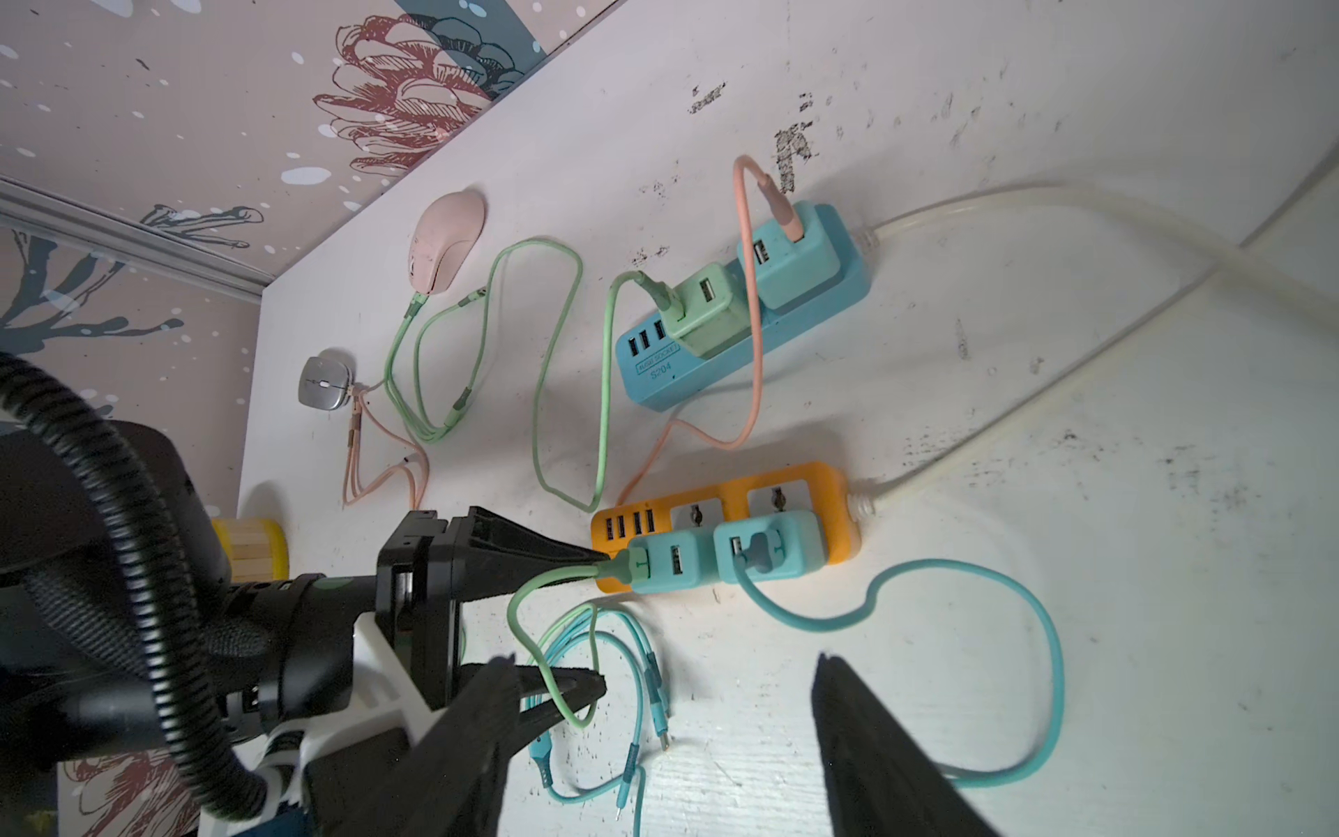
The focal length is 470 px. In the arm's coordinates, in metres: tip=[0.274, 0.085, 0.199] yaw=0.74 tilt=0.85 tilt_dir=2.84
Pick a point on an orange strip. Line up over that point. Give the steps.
Orange strip: pixel (796, 486)
Going straight down, the gripper lands at: (844, 594)
Error right in the image ≈ -0.014 m
Error up in the image ≈ 0.052 m
Image right, in the arm's axes = (cos(yaw), sin(yaw)) = (cos(0.74), sin(0.74)) = (0.738, 0.674)
Image up, in the arm's axes = (-sin(yaw), cos(yaw)) = (-0.674, 0.738)
Move = error right × image right + error up × image up = -0.014 × (0.738, 0.674) + 0.052 × (-0.674, 0.738) = (-0.045, 0.029) m
Goal = tip + move = (0.274, 0.085) + (-0.045, 0.029) = (0.229, 0.114) m
Length of the move = √((-0.045)² + 0.029²) = 0.054 m
Lined up before moving (within 0.02 m)? 0.054 ≥ 0.02, so no
